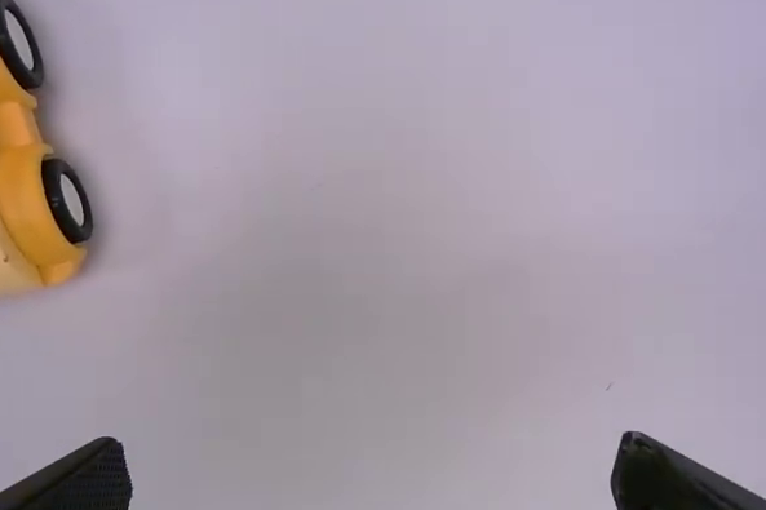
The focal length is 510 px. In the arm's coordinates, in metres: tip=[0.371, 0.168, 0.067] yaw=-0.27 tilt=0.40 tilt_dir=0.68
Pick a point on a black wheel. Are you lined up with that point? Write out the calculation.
Black wheel: at (67, 199)
Where the gripper would land: (305, 337)
Error right in the image ≈ -0.073 m
Error up in the image ≈ 0.051 m
Image right, in the arm's axes = (cos(yaw), sin(yaw)) = (cos(-0.27), sin(-0.27)) = (0.964, -0.267)
Image up, in the arm's axes = (-sin(yaw), cos(yaw)) = (0.267, 0.964)
Move = error right × image right + error up × image up = -0.073 × (0.964, -0.267) + 0.051 × (0.267, 0.964) = (-0.057, 0.069) m
Target = tip + move = (0.371, 0.168) + (-0.057, 0.069) = (0.314, 0.237) m
Length of the move = √((-0.057)² + 0.069²) = 0.089 m
Lined up (within 0.02 m)? 0.089 ≥ 0.02, so no
